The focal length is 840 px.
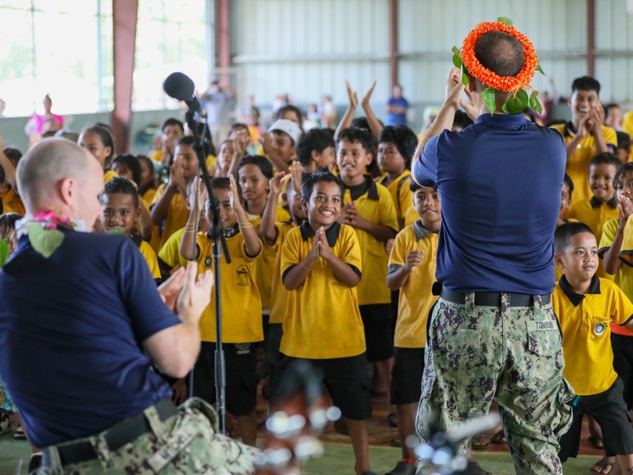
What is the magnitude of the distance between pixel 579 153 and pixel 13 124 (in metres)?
9.03

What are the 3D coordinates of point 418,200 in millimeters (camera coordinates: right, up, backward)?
(505, 184, -4171)

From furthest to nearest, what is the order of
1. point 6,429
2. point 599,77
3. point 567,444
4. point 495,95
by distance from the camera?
1. point 599,77
2. point 6,429
3. point 567,444
4. point 495,95

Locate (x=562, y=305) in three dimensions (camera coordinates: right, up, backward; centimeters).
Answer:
(113, -31, -385)

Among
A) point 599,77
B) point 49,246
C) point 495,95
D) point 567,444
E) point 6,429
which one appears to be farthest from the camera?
point 599,77

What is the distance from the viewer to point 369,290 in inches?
192

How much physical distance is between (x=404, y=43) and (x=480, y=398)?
16.9 m

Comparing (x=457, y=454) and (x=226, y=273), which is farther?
(x=226, y=273)

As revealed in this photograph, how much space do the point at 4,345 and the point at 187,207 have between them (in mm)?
3480

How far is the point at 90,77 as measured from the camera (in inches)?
570

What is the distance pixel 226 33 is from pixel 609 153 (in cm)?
1498

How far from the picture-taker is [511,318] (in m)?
2.87

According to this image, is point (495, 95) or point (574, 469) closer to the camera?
point (495, 95)

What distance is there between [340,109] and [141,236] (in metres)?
14.3

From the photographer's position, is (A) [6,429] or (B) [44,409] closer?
(B) [44,409]

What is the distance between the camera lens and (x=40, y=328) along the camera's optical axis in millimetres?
2034

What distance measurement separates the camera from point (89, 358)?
2.03 metres

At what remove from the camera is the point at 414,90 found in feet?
62.5

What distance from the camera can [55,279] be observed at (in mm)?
2022

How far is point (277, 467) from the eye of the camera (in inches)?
144

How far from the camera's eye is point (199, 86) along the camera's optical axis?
17981 millimetres

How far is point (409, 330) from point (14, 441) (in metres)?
2.38

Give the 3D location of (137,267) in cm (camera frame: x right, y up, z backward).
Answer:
(-44, -7, -207)
